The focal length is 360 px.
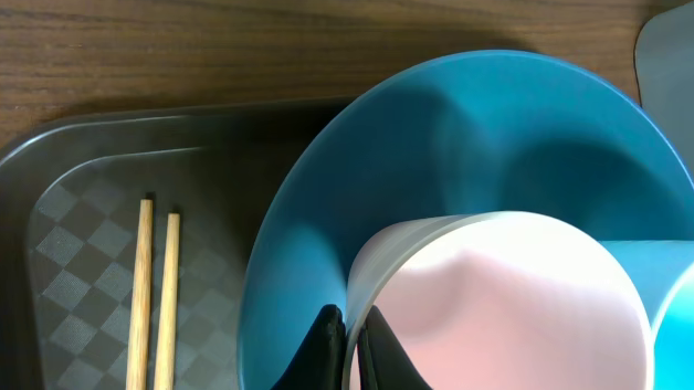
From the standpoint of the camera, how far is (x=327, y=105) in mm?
161

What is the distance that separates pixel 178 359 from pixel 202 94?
11.3 cm

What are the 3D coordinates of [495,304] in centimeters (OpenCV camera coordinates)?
(5.4, 4.0, 12.8)

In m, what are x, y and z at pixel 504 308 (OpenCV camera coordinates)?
(0.055, 0.040, 0.125)

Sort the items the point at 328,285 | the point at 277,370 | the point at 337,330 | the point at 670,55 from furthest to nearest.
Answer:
the point at 670,55, the point at 328,285, the point at 277,370, the point at 337,330

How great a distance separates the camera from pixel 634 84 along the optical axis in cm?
21.0

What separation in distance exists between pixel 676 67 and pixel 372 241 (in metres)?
0.19

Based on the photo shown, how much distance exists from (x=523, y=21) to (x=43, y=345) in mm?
269

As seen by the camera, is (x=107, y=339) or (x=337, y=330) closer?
(x=337, y=330)

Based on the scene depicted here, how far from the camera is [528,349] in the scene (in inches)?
4.44

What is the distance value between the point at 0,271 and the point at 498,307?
0.602 ft

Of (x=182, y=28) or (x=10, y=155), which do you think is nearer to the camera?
(x=10, y=155)

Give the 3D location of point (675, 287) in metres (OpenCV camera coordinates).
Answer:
(0.091, 0.026, 0.097)

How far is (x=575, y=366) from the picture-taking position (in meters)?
0.10

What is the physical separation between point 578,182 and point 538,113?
4.5cm

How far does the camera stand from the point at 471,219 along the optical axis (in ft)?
0.28

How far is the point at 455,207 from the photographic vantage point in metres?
0.18

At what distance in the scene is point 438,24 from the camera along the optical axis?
0.600 ft

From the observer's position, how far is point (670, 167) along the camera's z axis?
0.491ft

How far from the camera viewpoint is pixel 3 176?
132 millimetres

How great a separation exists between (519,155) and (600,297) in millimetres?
93

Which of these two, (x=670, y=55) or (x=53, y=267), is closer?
(x=53, y=267)

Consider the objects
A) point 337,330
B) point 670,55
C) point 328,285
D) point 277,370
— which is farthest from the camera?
point 670,55
